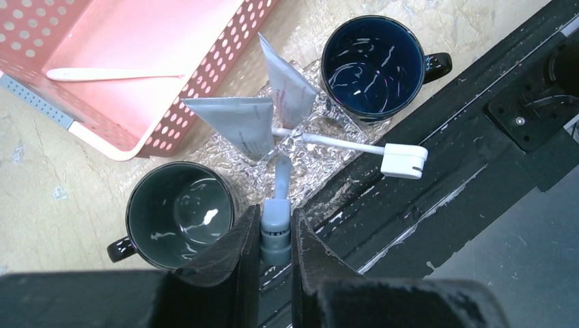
Is the light blue toothbrush at pixel (281, 179) nearer to the camera than the white toothbrush at pixel (342, 143), or the other way round?
a) the white toothbrush b) the light blue toothbrush
b
Tell me how far into the scene the tray at pixel (311, 164) sits, measured from the camera.
a) 372 millimeters b) 251 millimeters
b
What's the distance to point (152, 181) from the camera position?
a) 251 millimeters b) 133 millimeters
a
If I'm looking through this camera, how far away is point (166, 251)?
a) 120 millimeters b) 255 millimeters
b
Tell me how far into the scene point (468, 16) sits, measured from the camera.
a) 1294 millimeters b) 667 millimeters c) 344 millimeters
c
